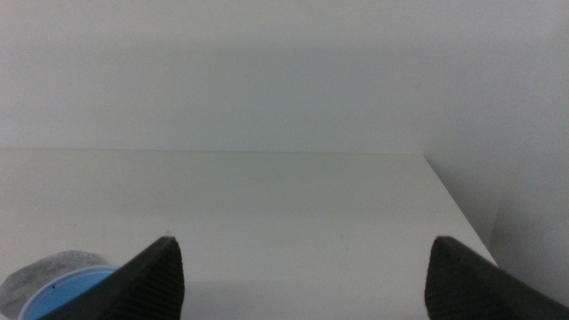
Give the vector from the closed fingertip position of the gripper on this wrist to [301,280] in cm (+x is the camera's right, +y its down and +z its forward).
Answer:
(1.5, 8.3, 27.2)

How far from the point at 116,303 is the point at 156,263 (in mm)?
18

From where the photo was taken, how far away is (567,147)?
0.549m

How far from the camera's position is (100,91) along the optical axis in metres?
0.617

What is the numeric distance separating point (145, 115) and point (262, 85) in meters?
0.191

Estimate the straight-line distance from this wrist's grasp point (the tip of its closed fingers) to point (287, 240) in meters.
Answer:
0.336

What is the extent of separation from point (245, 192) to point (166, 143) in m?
0.185

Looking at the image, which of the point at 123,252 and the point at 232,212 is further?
the point at 232,212

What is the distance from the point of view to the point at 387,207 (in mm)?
519

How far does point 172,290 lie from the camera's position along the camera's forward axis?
0.108m

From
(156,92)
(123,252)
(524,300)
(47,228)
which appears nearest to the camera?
(524,300)

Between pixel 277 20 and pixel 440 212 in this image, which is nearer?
pixel 440 212

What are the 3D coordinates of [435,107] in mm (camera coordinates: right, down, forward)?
(242, -85, 624)

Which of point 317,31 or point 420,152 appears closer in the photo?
point 317,31

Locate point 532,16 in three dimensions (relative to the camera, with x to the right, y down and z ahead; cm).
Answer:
(35.9, -20.5, 56.7)

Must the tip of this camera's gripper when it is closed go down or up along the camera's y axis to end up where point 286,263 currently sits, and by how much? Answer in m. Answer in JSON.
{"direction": "down", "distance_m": 0.072}

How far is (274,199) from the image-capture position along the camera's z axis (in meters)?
0.532

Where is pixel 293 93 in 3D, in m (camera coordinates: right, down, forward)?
(0.023, -0.105, 0.614)

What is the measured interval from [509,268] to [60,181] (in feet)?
2.371

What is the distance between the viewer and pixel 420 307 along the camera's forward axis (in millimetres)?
363

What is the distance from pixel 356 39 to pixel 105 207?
414 mm

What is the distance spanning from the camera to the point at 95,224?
47.7 cm

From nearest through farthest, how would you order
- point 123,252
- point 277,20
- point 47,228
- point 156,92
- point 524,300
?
point 524,300 < point 123,252 < point 47,228 < point 277,20 < point 156,92

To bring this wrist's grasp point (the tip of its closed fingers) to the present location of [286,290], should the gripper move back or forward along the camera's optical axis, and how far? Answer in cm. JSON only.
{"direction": "forward", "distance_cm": 26.0}

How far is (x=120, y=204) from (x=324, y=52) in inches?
13.86

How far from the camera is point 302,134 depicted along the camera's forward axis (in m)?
0.642

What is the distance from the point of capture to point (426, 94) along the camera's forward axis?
2.020ft
